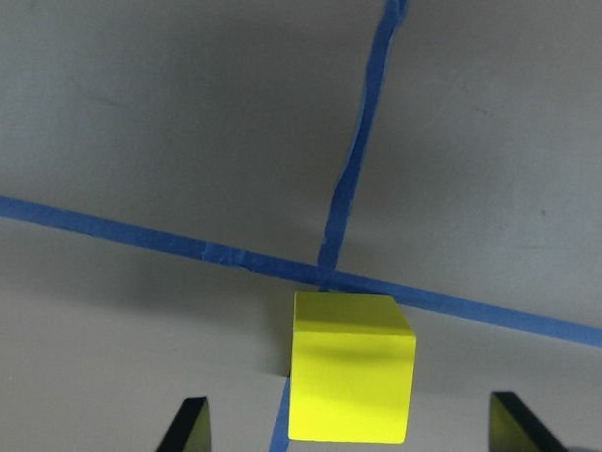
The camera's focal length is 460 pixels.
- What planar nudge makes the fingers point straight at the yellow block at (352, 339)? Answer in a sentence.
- 4 mm right and 16 mm up should do it.
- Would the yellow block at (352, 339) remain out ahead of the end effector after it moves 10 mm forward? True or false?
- true
